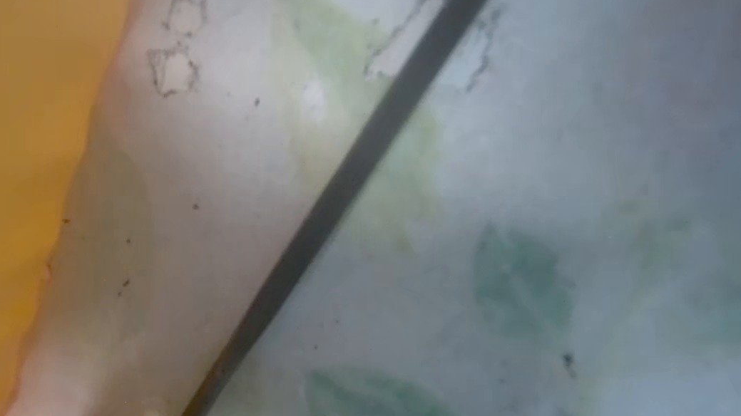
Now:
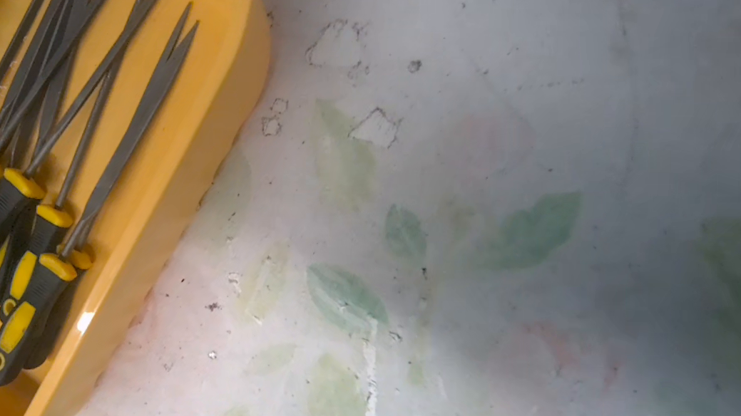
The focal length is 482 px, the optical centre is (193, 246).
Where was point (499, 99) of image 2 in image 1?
out of view
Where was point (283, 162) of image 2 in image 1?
[218, 155]
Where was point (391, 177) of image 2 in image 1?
[480, 161]
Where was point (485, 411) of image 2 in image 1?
out of view
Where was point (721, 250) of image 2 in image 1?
out of view
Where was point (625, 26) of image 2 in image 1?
out of view
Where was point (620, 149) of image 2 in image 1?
out of view
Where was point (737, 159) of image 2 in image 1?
out of view
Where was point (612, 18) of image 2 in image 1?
out of view
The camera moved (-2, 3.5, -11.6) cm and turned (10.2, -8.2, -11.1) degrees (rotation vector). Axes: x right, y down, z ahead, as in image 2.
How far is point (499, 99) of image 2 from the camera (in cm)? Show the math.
In image 1: out of view, so can't triangulate
Estimated depth ≈ 17.3 cm
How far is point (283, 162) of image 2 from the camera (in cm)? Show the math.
In image 1: (218, 155)
Lens distortion: small
Corrected for the turn = (218, 155) rotated by (-10.2, 8.2, 11.1) degrees = (296, 254)
Shift in y = 254 - 162 = 92 px
Pixels from centre = 254 - 246 = 8 px
Depth = (focal length · move down - pixels from centre · move ahead) / shift = (482 · 3.5 - 8 · (-11.6)) / 92 = (1687 - (-92.8)) / 92 = 1779.8 / 92 = 19.3 cm
